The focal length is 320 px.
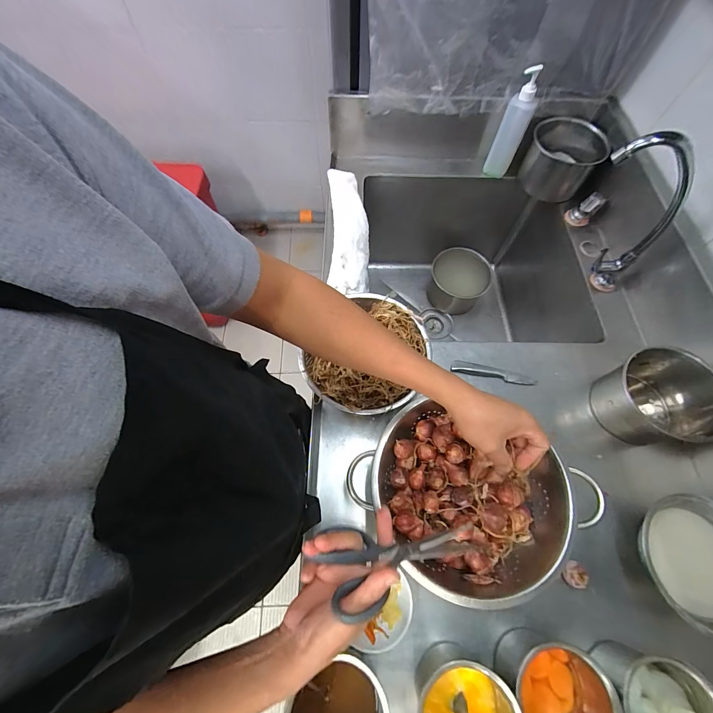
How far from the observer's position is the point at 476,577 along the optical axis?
422mm

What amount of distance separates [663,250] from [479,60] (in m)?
0.57

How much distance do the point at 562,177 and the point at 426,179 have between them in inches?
13.00

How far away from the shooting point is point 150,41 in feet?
3.92

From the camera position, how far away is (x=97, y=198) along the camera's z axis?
168 mm

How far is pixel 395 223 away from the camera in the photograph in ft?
3.46

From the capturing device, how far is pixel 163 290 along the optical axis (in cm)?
19.8

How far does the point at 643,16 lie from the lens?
25.61 inches

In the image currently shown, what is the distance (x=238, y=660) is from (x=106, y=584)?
0.21 m

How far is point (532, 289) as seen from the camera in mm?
1101

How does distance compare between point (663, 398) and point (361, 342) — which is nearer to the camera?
point (361, 342)

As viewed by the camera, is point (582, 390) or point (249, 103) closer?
point (582, 390)

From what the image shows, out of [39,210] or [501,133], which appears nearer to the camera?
[39,210]

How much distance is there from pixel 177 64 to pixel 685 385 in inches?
75.00

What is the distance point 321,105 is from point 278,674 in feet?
5.33

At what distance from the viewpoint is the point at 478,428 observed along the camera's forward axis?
364 millimetres

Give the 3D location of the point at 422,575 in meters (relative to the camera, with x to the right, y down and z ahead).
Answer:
(0.083, 0.277, 0.401)

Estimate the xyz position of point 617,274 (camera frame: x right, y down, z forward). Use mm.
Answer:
(582, -182, 706)

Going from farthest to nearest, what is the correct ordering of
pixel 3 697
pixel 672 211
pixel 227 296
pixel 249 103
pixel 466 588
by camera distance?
pixel 249 103 → pixel 672 211 → pixel 466 588 → pixel 227 296 → pixel 3 697

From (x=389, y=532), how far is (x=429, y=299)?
34.43 inches

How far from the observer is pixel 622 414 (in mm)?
546

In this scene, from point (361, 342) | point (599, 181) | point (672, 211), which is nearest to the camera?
point (361, 342)

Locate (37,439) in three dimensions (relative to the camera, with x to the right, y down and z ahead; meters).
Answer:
(-0.144, 0.038, 0.143)
